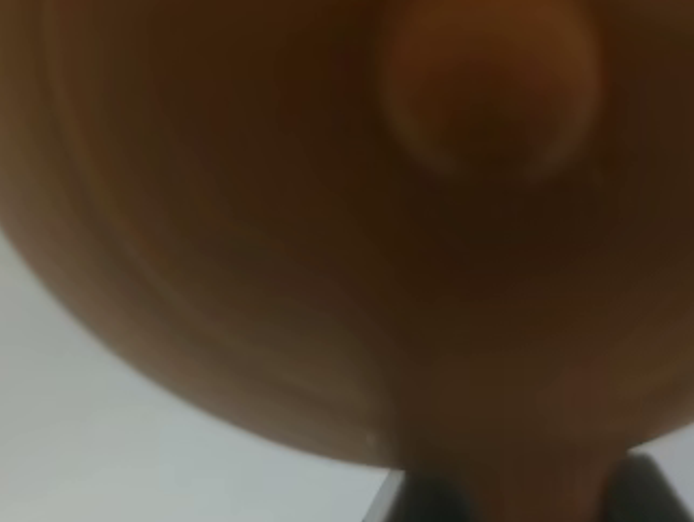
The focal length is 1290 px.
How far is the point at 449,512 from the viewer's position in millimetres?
104

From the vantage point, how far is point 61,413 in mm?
339

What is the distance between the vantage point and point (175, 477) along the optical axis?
16.22 inches

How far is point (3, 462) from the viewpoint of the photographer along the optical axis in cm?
33.9

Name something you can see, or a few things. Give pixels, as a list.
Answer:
- brown teapot (470, 55)

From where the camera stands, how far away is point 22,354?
306 mm

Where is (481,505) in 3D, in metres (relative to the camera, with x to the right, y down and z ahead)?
(0.011, 0.020, 0.109)

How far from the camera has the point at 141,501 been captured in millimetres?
408

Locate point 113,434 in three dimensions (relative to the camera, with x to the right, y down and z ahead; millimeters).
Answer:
(-63, 47, 366)

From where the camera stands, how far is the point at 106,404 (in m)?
0.351

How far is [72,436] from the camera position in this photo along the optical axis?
1.154ft
